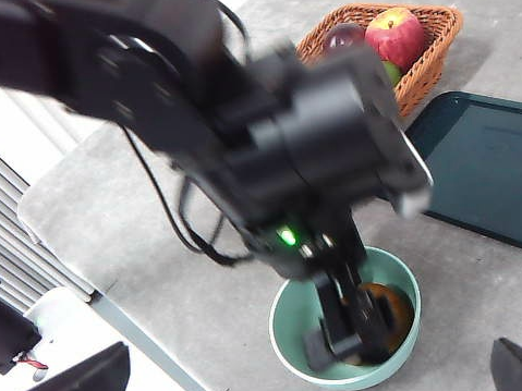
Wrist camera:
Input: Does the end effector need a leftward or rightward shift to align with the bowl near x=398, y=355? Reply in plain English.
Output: For alignment with the bowl near x=398, y=355, the direction of travel is right.
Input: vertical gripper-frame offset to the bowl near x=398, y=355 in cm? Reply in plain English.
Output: Viewed through the wrist-mounted camera, the bowl near x=398, y=355 is displaced vertically from the gripper's boresight by 12.9 centimeters down.
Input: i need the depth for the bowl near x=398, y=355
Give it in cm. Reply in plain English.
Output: The bowl near x=398, y=355 lies at roughly 34.3 centimeters from the camera.
